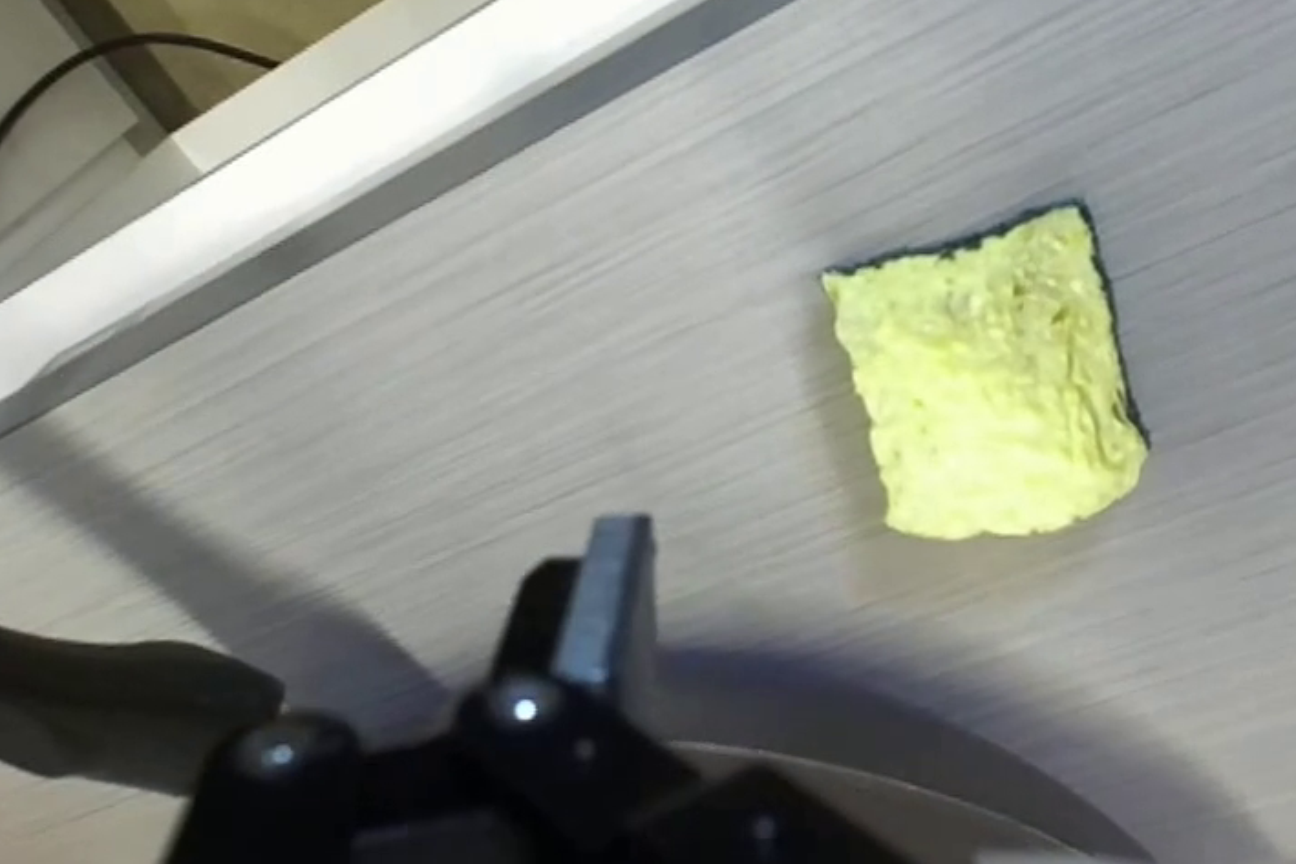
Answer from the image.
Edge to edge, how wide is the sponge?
5.1 centimetres
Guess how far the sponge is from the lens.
26.3 centimetres
